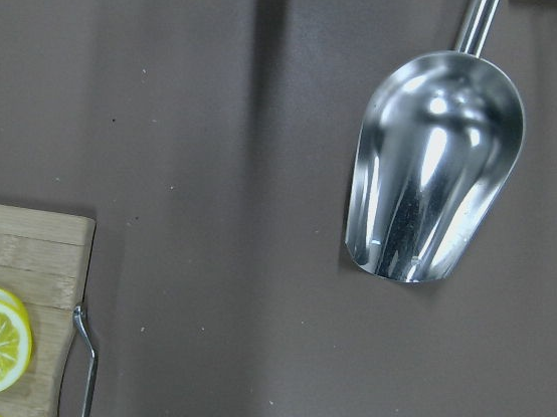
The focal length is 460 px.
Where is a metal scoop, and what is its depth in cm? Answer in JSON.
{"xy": [441, 134], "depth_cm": 30.0}
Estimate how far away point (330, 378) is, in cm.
32.0
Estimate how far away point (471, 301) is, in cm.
31.8
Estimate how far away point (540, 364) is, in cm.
31.2
